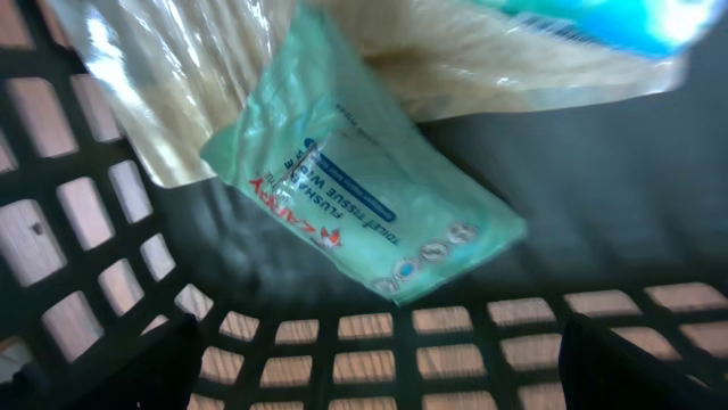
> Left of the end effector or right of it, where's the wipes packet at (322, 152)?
Left.
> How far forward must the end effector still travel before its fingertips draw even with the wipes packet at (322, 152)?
5.7 centimeters.
